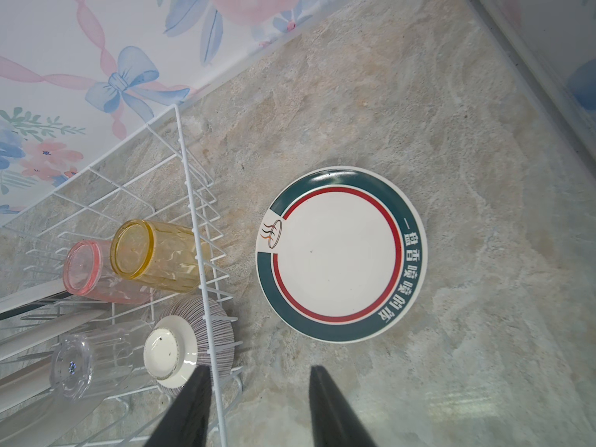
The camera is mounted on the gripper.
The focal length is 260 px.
Suppose you stand behind the camera facing the same way. Which shoulder, right or left, is the pink tumbler farther from?
Right.
If the goal is to get the pink tumbler nearer the photo's vertical midline, should I tap its left or right side?
Left.
If you kept only the pixel columns with index above width / 2, would the part of the white plate at 17,343 still be visible?
No.
To centre the white plate at 17,343 in a zoomed-in view, which direction should the view window pan, right or left?
Left.
